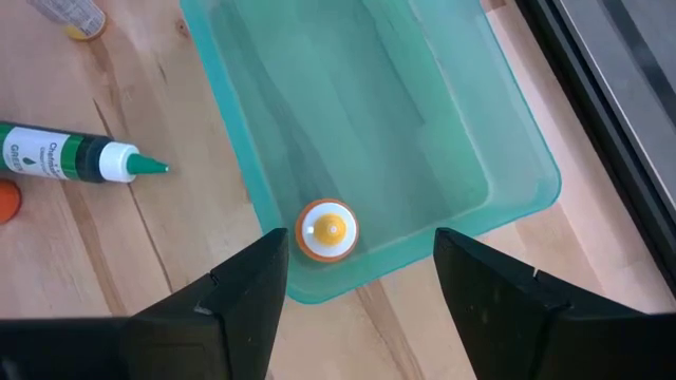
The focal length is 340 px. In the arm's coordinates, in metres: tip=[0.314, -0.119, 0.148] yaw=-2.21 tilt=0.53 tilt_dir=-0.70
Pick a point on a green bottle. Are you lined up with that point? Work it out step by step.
Green bottle: pixel (43, 152)
Going straight down, the gripper lands at: (355, 248)
Gap right in the picture ≈ -0.200 m
Gap up in the picture ≈ 0.061 m
Picture right, in the arm's axes = (cos(yaw), sin(yaw)) = (cos(-2.21), sin(-2.21)) = (-0.597, -0.803)
Picture up, in the arm's axes = (-sin(yaw), cos(yaw)) = (0.803, -0.597)
Move = gap right * picture right + gap up * picture up = -0.200 * (-0.597, -0.803) + 0.061 * (0.803, -0.597) = (0.168, 0.124) m
Target = tip + move = (0.314, -0.119) + (0.168, 0.124) = (0.482, 0.005) m
Length of the move = sqrt(0.168^2 + 0.124^2) = 0.209 m
Lined up (within 0.02 m)? 0.209 >= 0.02, so no
